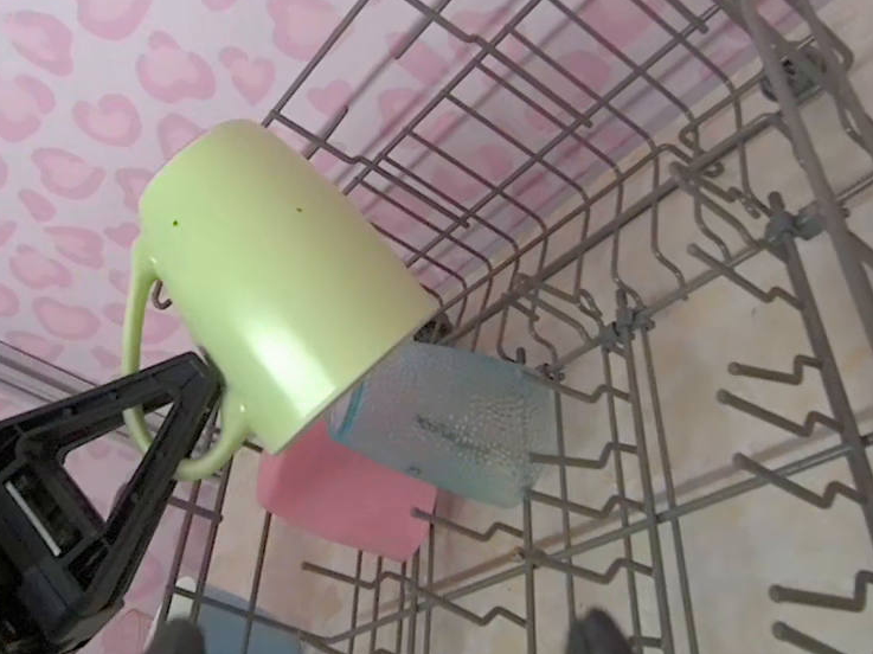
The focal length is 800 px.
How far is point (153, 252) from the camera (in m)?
0.296
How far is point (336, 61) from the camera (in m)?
0.615
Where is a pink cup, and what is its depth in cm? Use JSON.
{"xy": [322, 487], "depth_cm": 49.2}
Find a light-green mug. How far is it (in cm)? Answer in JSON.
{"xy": [299, 300], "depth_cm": 27.6}
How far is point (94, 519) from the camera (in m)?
0.264
